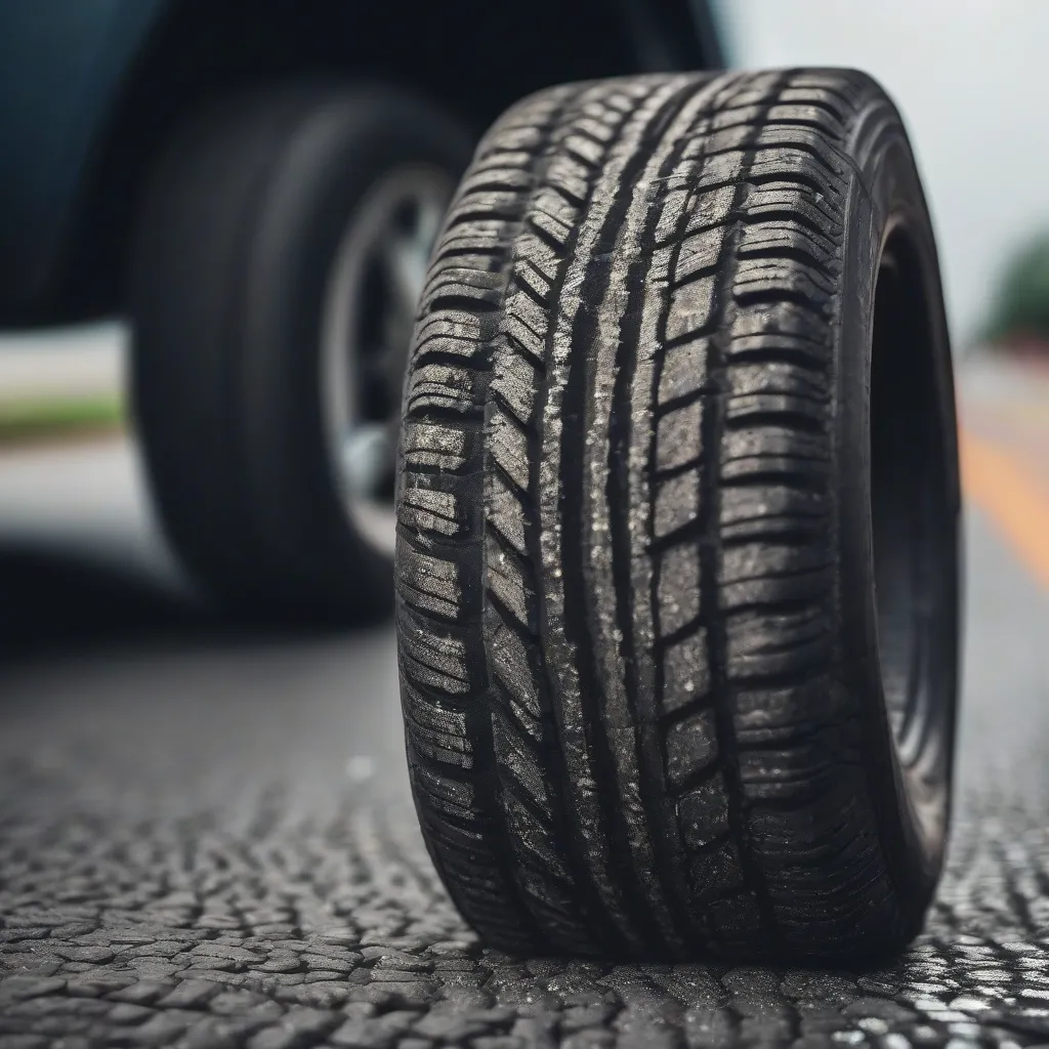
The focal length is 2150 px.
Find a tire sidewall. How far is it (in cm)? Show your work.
Location: (861, 645)
Edge pixels: (879, 97), (911, 934)
Size in pixels = √((911 - 879)² + (934 - 97)²) = 838 px
Physical size ≈ 52.7 cm
Depth = focal length × physical size / size in pixels = 2150 × 52.7 / 838 = 135.2 cm
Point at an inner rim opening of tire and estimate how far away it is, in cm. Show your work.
Location: (908, 499)
Edge pixels: (899, 226), (912, 763)
Size in pixels = √((912 - 899)² + (763 - 226)²) = 537 px
Physical size ≈ 43.8 cm
Depth = focal length × physical size / size in pixels = 2150 × 43.8 / 537 = 175.4 cm
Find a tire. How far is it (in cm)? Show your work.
Location: (686, 523)
Edge pixels: (680, 958), (693, 77)
Size in pixels = √((693 - 680)² + (958 - 77)²) = 881 px
Physical size ≈ 54.5 cm
Depth = focal length × physical size / size in pixels = 2150 × 54.5 / 881 = 133.0 cm
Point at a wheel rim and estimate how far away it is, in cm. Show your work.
Location: (377, 338)
Edge pixels: (358, 533), (399, 168)
Size in pixels = √((399 - 358)² + (533 - 168)²) = 367 px
Physical size ≈ 48.0 cm
Depth = focal length × physical size / size in pixels = 2150 × 48.0 / 367 = 281.2 cm
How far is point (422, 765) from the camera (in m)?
1.364
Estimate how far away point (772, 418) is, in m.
1.278
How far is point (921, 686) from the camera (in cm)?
173.2
